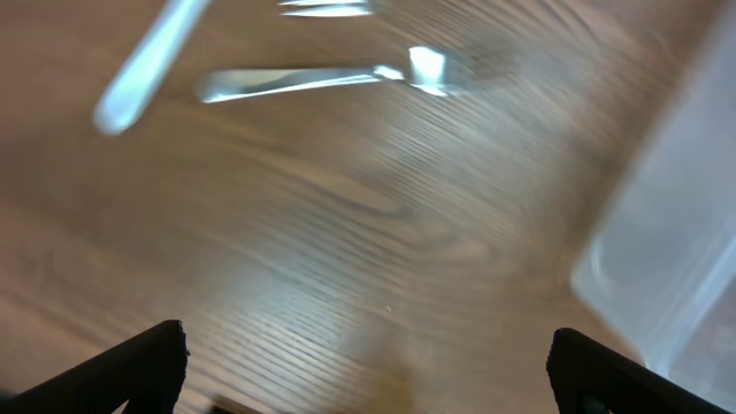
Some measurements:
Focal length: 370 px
sensor-to-point 673,263 distance (mm): 262
point 154,177 depth value (mm): 246
true distance point 452,320 to point 369,369 (mm): 73
depth at point 452,320 (mm): 270
depth at point 369,369 (mm): 279
point 55,52 depth from viewpoint (mm): 228
point 168,108 depth (from camera) (mm): 236
